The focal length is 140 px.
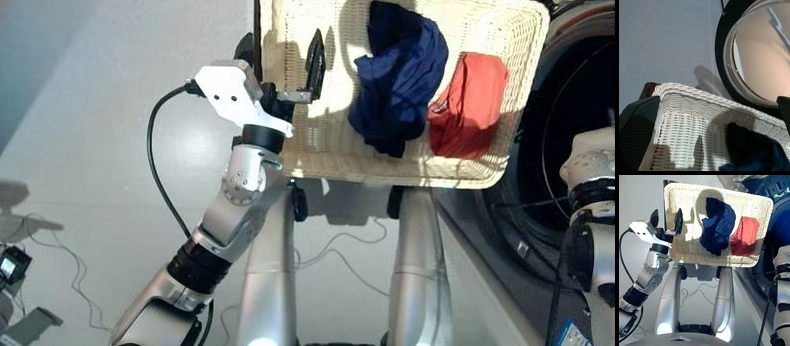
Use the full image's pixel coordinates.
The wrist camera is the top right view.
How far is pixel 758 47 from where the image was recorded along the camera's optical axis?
33.6 centimetres

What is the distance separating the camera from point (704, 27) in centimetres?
106.4

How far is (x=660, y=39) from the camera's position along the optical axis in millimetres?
821

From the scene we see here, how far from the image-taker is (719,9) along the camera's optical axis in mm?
1339

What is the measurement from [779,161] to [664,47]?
2.449 feet

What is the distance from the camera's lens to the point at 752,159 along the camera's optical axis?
9.92 inches

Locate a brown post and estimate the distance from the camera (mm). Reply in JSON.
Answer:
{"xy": [649, 89], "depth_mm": 257}

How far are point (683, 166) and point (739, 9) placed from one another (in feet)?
1.31

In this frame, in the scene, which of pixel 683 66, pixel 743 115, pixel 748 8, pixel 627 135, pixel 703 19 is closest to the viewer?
pixel 627 135

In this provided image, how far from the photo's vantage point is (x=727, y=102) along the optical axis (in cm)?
23.7

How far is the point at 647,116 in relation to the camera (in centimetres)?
8.6

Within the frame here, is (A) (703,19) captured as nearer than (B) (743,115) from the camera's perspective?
No

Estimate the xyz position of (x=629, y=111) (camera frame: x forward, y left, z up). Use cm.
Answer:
(7.5, 4.1, -1.4)

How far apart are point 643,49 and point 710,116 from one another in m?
0.63

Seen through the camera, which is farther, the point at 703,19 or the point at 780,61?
the point at 703,19

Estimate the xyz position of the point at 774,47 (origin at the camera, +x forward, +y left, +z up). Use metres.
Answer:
(0.319, -0.159, 0.087)

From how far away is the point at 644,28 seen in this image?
32.67 inches

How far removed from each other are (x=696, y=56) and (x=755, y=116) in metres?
0.64
